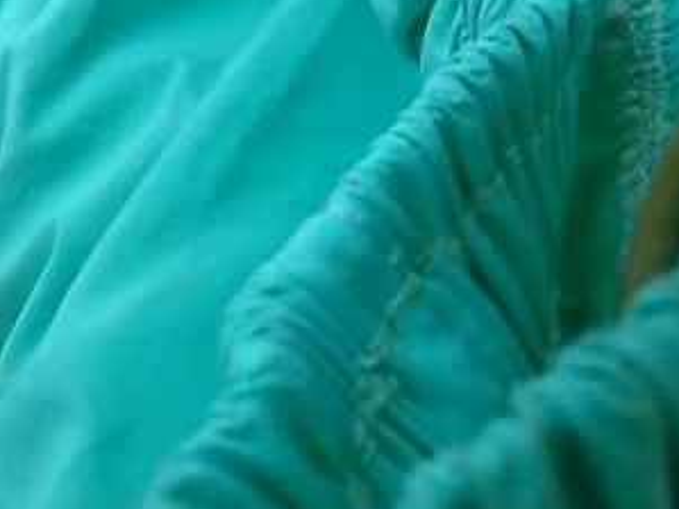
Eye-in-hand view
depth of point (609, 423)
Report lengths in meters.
0.065 m.

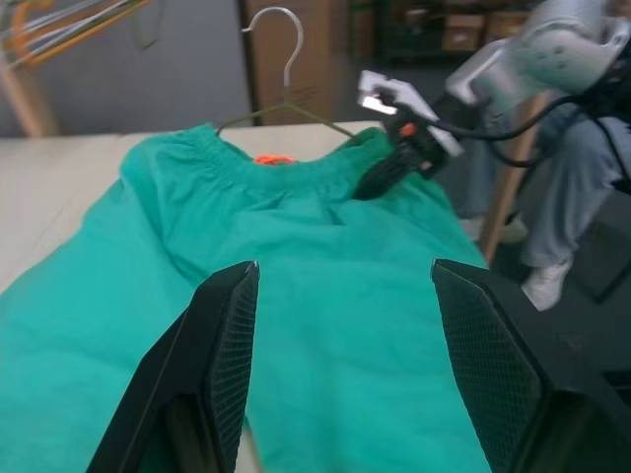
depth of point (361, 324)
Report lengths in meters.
0.277 m.

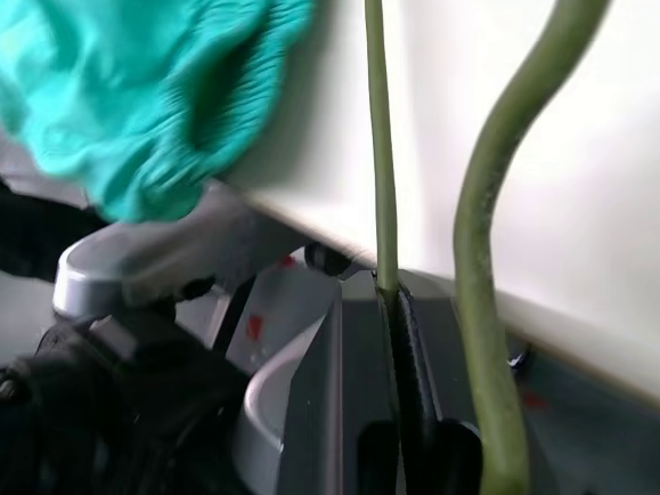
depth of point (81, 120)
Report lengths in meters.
0.149 m.

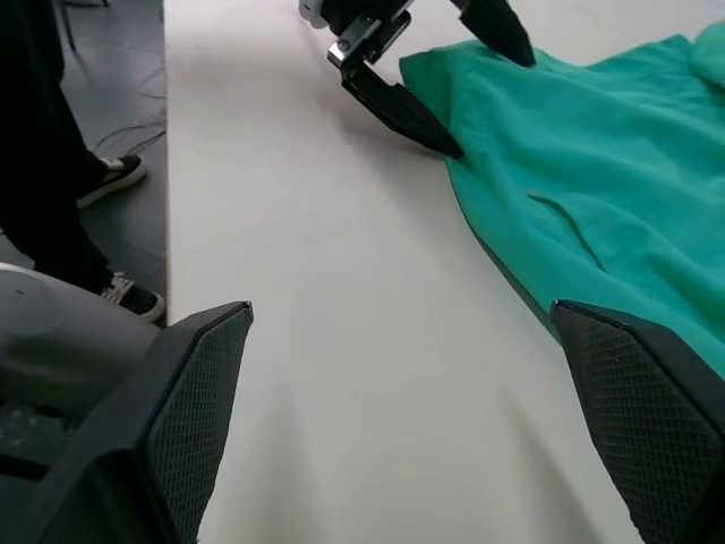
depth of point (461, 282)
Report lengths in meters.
0.195 m.

